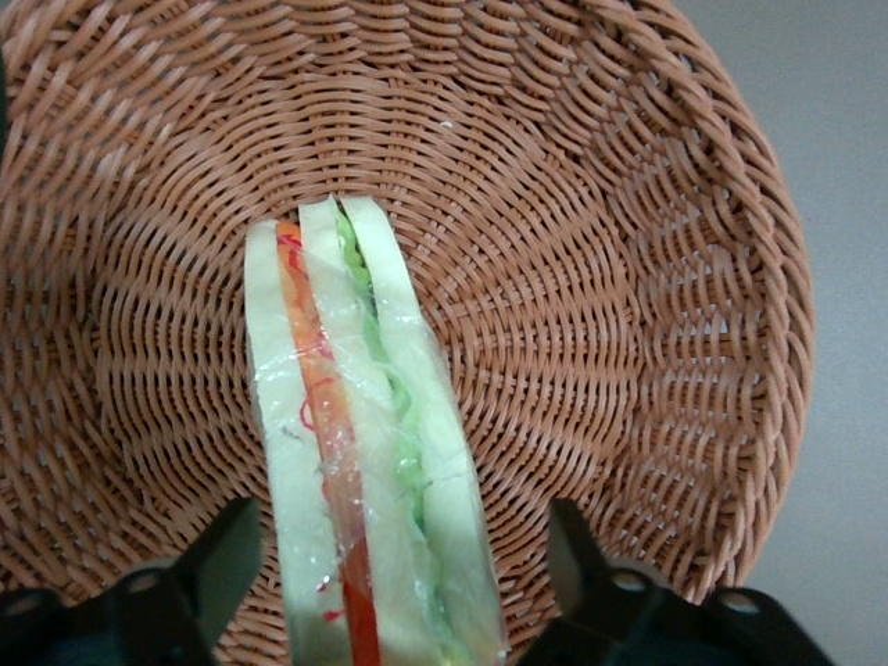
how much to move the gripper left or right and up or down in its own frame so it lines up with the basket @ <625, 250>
Shift 0.081 m right and 0.079 m up.
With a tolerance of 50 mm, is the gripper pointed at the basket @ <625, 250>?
No.
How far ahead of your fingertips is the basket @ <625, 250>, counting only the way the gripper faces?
0.057 m from the fingertips.
